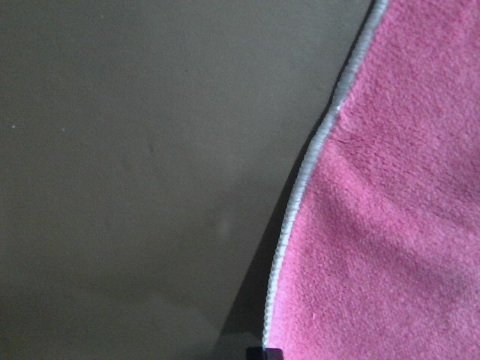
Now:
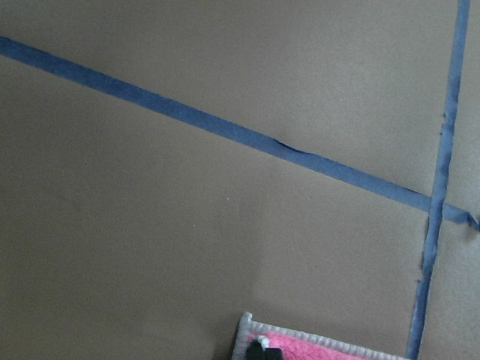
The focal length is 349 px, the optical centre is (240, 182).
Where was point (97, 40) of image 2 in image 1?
out of view
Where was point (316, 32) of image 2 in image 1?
out of view
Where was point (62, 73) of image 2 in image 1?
out of view
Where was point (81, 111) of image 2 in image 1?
out of view
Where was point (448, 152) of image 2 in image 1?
out of view
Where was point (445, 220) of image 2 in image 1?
out of view
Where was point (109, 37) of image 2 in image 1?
out of view
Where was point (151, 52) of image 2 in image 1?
out of view
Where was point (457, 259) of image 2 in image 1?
out of view
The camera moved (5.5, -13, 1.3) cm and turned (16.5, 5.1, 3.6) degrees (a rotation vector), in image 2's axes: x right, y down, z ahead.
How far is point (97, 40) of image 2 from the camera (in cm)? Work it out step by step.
Match in image 1: out of view, so can't triangulate
Estimated depth ≈ 19.4 cm
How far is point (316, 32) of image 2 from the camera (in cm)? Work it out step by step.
Match in image 1: out of view, so can't triangulate
Estimated depth ≈ 22.6 cm
